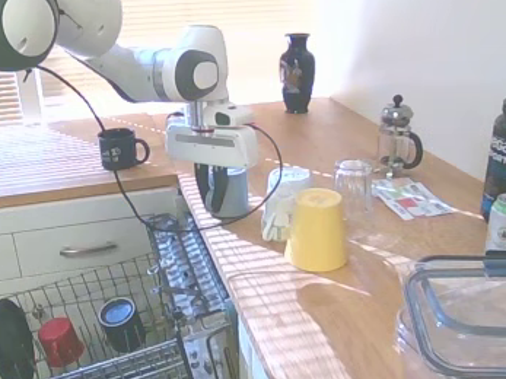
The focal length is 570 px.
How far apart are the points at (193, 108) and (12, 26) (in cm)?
48.8
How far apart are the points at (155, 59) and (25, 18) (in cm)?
38.3
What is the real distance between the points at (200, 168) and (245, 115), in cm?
14.7
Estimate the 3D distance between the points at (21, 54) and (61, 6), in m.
0.131
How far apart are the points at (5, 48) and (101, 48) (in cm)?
21.2
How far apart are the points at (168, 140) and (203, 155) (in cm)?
9.0
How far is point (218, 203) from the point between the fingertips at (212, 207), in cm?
1.7
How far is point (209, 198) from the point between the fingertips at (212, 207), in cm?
2.0
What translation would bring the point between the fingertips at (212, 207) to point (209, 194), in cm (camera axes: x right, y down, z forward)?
-0.6, -2.6, -0.9
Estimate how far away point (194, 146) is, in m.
1.090
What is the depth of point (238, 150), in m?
1.024
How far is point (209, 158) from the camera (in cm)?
107.4
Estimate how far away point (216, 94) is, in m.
1.024
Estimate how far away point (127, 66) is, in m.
0.975
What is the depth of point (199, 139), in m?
1.081
